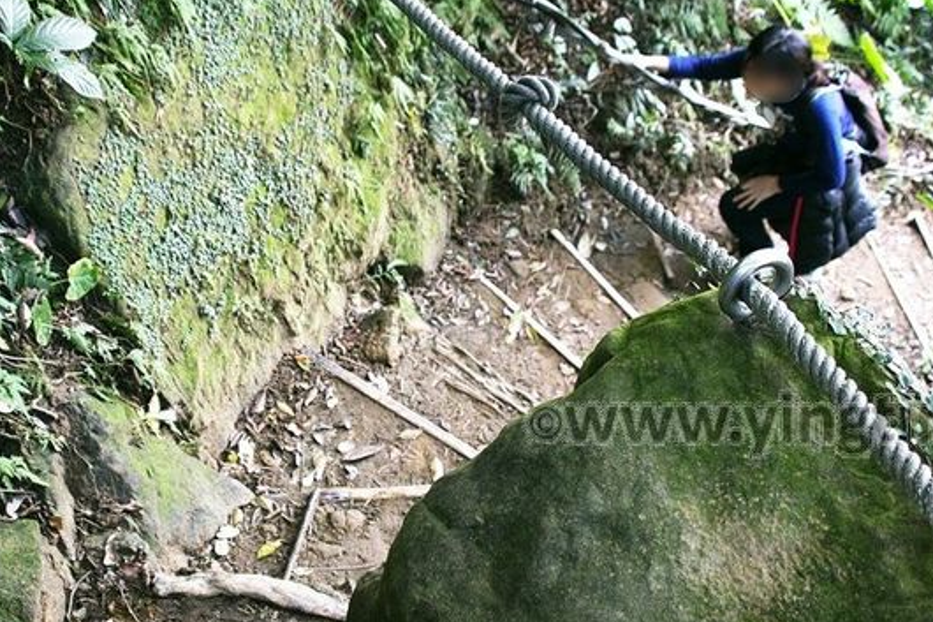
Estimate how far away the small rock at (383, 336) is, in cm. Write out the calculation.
Opposite edges: (383, 305), (383, 366)
Real size ≈ 26.2 cm
Apparent size = 366 − 305 = 61 px
Focal length ≈ 1110 px
Depth = focal length × real size ÷ apparent size = 1110 × 26.2 ÷ 61 = 476.8 cm
